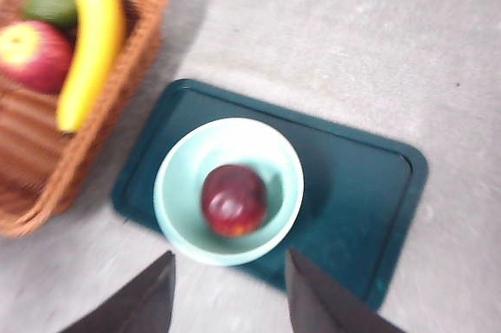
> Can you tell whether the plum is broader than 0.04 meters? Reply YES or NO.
YES
